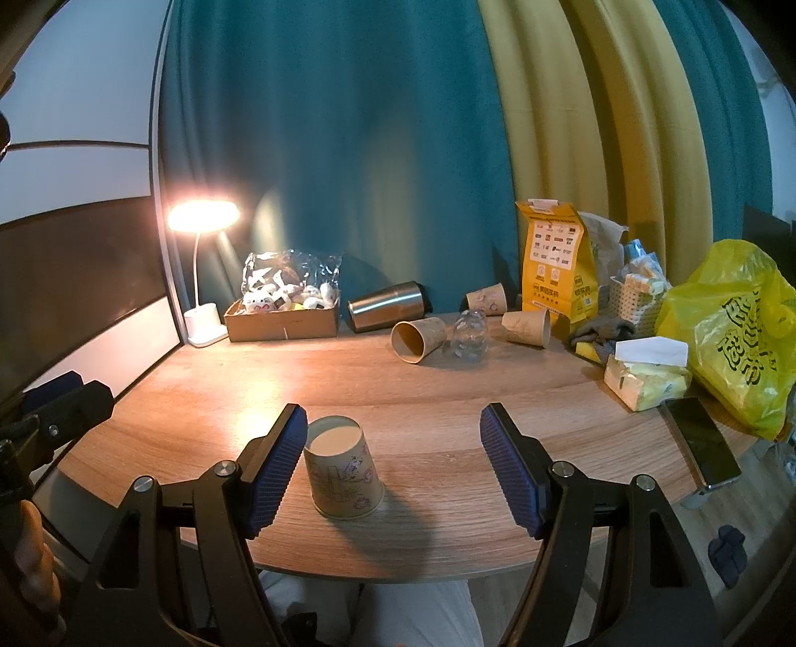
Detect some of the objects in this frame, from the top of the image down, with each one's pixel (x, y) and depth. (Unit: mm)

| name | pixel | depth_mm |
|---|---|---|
| yellow paper bag | [559, 276] | 493 |
| paper cup | [492, 299] | 645 |
| metal tumbler | [385, 307] | 626 |
| white plastic basket | [641, 309] | 410 |
| cardboard box | [314, 323] | 616 |
| white desk lamp | [204, 327] | 628 |
| paper cup | [533, 328] | 489 |
| gray cloth | [603, 331] | 411 |
| paper cup | [412, 341] | 544 |
| paper cup | [345, 483] | 228 |

